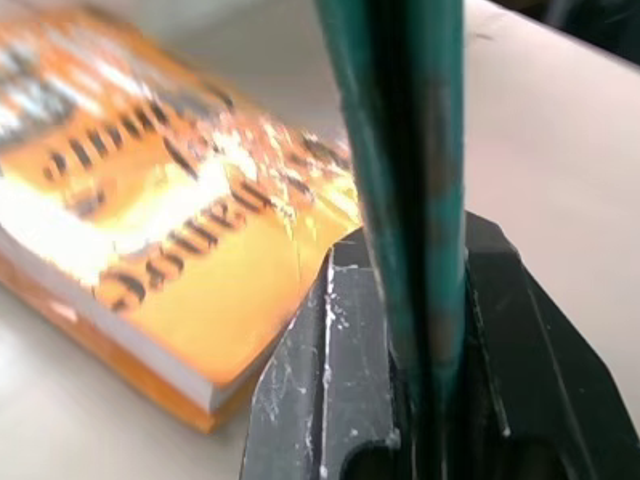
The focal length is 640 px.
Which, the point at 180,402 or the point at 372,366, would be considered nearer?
the point at 372,366

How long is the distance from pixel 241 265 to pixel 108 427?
0.066 meters

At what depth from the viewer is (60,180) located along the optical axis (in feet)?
0.757

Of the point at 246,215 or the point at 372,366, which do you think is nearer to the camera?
the point at 372,366

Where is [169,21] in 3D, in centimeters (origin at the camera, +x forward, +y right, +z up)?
(39.8, -9.6, 13.9)

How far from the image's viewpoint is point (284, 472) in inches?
2.28

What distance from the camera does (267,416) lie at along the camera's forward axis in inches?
2.45

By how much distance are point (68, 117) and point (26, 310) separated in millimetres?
82

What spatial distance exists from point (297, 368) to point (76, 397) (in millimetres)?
165

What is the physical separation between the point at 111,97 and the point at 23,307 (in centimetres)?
10.3

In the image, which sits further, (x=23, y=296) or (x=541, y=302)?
(x=23, y=296)

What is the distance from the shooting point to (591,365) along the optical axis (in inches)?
2.50

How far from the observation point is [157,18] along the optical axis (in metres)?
0.389

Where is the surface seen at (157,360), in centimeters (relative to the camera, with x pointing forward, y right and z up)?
(19.7, -4.9, -3.7)

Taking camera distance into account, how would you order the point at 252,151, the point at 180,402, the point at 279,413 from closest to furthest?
the point at 279,413 < the point at 180,402 < the point at 252,151

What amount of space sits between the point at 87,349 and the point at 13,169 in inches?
2.76

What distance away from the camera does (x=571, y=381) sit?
2.43 inches

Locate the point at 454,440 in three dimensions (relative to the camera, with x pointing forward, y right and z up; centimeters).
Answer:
(6.6, 1.4, -2.1)

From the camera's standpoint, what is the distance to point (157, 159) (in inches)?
9.99

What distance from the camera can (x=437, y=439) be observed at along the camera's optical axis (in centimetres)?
6.6

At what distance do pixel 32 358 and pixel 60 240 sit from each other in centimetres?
4.0

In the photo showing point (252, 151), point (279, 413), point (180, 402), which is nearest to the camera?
point (279, 413)

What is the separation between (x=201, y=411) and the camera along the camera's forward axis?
0.200 metres
